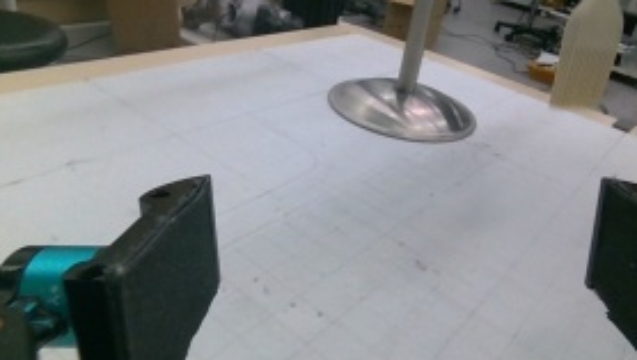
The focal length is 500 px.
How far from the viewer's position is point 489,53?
318.6 centimetres

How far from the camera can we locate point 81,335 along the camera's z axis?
6.7 cm

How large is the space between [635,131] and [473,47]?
2.950 metres

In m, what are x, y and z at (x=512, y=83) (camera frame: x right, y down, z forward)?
(0.251, -0.124, 0.625)

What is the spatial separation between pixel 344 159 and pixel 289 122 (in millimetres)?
71

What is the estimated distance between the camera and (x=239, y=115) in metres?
0.430

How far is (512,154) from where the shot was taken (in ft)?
1.429

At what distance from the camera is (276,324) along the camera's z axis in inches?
9.35

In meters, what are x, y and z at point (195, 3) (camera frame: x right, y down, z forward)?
(-0.646, -0.940, 2.702)

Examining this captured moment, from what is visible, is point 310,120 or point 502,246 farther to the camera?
point 310,120

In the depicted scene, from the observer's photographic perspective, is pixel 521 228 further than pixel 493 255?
Yes

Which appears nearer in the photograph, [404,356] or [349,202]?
[404,356]

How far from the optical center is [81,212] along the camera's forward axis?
294 mm

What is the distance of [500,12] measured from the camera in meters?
4.459

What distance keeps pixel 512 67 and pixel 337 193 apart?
295.6 cm

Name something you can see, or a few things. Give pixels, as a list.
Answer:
- beige blade [592,33]

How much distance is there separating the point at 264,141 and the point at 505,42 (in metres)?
3.511

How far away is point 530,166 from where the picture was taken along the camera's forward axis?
41.9 centimetres
